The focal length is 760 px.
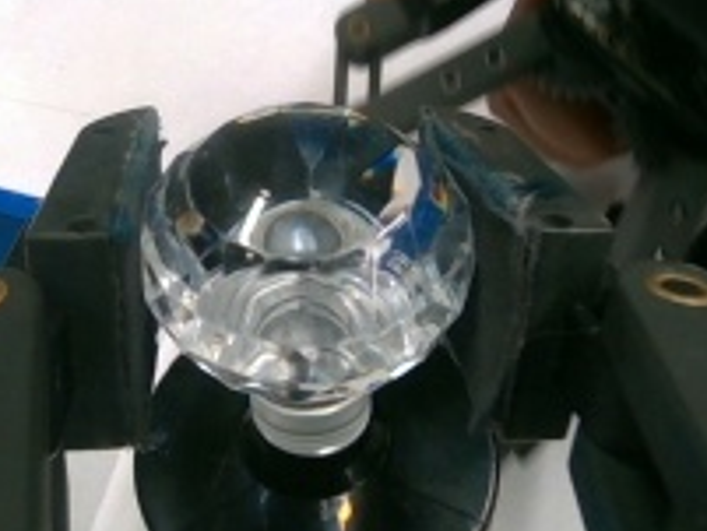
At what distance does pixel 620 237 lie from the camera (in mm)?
163

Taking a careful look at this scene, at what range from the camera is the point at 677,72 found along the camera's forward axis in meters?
0.149

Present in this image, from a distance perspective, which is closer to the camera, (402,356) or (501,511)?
(402,356)

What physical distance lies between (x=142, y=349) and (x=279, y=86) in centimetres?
22.9

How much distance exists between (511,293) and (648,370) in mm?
19

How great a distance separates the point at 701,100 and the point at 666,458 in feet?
0.333

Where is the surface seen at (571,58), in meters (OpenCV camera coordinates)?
(0.043, -0.042, 0.157)

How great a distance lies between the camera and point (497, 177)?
9.6 cm

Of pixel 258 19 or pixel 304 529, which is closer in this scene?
pixel 304 529

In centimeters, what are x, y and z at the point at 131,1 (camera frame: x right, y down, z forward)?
(-9.8, -11.7, 32.1)

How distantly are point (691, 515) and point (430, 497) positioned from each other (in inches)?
2.04

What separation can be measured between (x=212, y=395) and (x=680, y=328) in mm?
70

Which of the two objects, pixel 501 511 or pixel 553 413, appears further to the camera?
pixel 501 511

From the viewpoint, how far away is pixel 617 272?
0.084 meters

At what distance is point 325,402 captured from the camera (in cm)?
9.6

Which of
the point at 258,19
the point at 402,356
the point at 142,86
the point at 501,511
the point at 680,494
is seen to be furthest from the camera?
the point at 258,19

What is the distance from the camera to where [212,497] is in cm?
10.9

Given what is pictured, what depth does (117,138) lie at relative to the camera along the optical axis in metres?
0.100

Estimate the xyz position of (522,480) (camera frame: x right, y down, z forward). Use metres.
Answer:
(0.045, 0.059, 0.222)

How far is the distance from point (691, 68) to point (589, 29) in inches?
0.77

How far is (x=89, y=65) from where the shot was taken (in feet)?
0.972

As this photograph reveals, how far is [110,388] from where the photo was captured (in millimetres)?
84

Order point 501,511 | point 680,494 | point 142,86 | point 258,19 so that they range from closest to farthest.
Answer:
point 680,494 < point 501,511 < point 142,86 < point 258,19
